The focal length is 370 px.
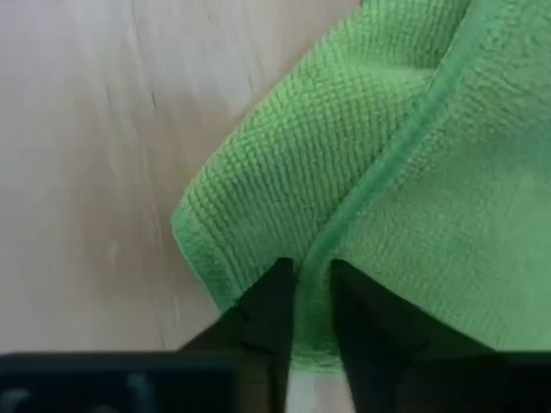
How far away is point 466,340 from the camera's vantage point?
61 millimetres

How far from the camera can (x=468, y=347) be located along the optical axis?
58 mm

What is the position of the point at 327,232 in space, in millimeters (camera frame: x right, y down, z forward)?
(13, 7, 96)

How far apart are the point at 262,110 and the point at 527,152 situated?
0.071 meters

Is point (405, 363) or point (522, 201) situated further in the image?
point (522, 201)

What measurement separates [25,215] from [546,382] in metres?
0.100

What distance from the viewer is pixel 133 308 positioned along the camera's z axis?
0.098 metres

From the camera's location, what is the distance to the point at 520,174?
10.0cm

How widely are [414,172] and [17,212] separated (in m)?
0.096

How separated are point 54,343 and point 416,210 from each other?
0.326 feet

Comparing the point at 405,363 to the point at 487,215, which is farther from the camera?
the point at 487,215

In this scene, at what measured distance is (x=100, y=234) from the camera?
0.092m

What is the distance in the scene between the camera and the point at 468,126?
0.307 feet

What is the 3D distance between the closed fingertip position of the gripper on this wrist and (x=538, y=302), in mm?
69

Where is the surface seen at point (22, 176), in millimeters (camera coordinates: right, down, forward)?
(-58, -7, 85)

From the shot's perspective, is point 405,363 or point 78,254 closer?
point 405,363

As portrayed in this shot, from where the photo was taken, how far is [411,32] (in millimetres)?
90

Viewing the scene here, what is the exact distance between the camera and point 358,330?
0.077m

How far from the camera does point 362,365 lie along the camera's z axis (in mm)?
76

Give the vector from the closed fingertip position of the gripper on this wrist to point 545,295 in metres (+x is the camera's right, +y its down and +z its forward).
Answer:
(0.070, 0.007, 0.000)

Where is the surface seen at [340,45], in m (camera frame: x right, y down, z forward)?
(0.016, -0.039, 0.090)

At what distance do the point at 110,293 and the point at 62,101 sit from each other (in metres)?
0.048

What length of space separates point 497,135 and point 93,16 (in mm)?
102

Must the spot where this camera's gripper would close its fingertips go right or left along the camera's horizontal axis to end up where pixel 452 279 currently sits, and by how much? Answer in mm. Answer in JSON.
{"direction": "right", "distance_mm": 39}
